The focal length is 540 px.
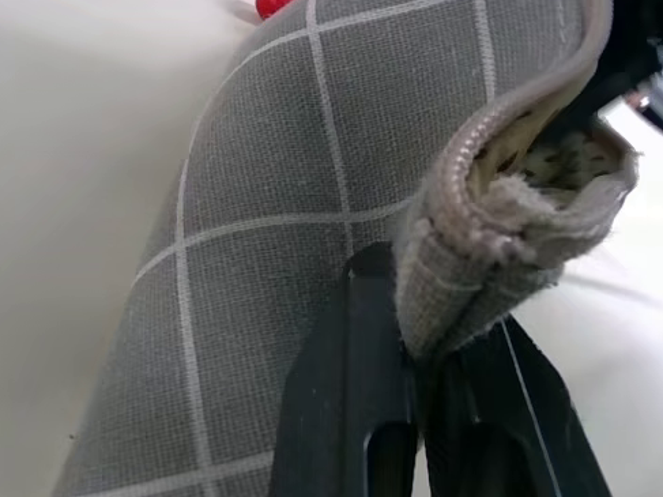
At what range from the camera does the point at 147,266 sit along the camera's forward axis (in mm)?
112

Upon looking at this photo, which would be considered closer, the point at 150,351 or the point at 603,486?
the point at 603,486

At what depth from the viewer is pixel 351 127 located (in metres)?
0.106

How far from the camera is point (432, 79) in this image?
102mm

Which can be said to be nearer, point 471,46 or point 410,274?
point 410,274

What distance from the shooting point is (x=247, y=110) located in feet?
0.366

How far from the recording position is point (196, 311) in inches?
3.79

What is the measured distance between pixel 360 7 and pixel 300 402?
83 millimetres

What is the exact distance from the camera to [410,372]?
63 millimetres

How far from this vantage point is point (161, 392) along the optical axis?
9.2cm

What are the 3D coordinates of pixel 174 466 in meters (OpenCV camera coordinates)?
(-0.025, 0.036, 0.090)

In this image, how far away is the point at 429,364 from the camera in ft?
0.216

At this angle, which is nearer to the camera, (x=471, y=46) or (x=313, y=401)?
(x=313, y=401)

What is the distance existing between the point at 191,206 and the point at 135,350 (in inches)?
1.15

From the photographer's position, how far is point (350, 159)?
0.106 m

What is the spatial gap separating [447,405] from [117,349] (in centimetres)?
6.6

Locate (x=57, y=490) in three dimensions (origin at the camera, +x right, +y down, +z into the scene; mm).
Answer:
(-45, 40, 92)

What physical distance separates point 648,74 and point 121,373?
5.74 inches

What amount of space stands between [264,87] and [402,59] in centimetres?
2.9

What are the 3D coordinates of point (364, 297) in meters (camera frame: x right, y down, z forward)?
(0.004, 0.006, 0.072)
